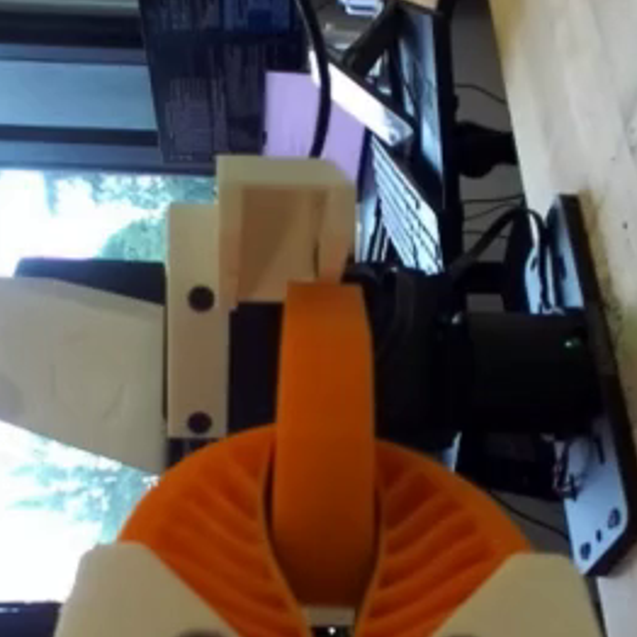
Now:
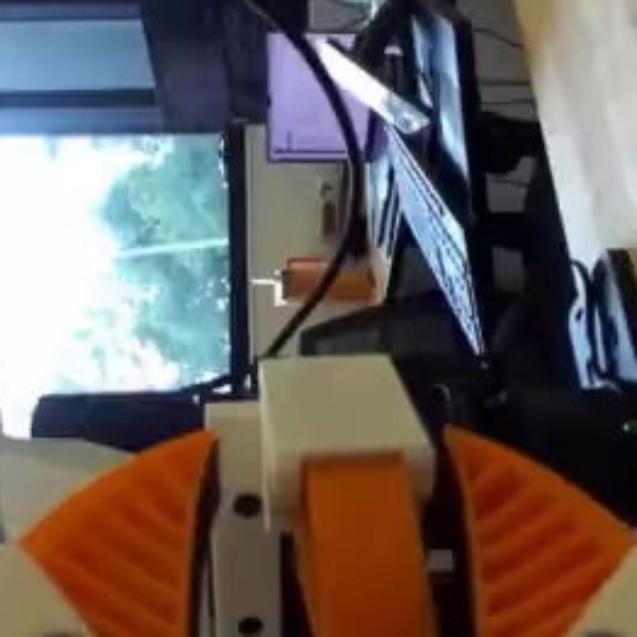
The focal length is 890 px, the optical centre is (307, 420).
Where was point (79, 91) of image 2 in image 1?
[82, 127]
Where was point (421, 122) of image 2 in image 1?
[405, 132]
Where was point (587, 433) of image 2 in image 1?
[534, 357]
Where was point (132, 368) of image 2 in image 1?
hidden
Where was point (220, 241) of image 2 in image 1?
hidden
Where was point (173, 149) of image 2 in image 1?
[171, 188]
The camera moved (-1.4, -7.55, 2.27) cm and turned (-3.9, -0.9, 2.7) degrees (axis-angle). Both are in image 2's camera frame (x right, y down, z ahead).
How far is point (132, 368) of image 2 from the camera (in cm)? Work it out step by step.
Same point in image 1: hidden, so can't triangulate
Depth by eye ~ 289.1 cm
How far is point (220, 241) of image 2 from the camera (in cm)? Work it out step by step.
Same point in image 1: hidden, so can't triangulate
Depth by eye ~ 301.6 cm
